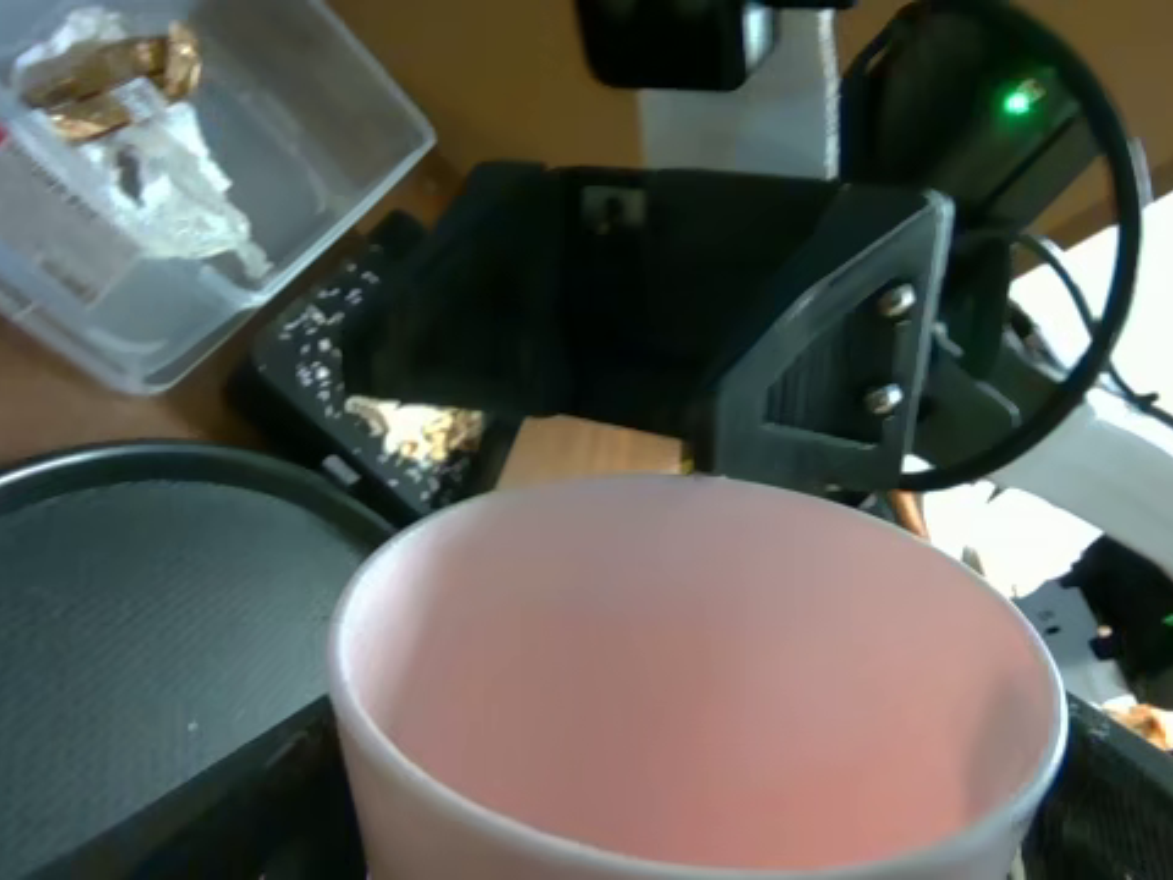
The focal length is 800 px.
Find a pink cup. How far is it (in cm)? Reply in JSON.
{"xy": [683, 683], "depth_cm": 11.9}
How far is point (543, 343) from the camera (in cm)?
20.4
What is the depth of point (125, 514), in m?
0.39
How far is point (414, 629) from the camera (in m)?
0.09
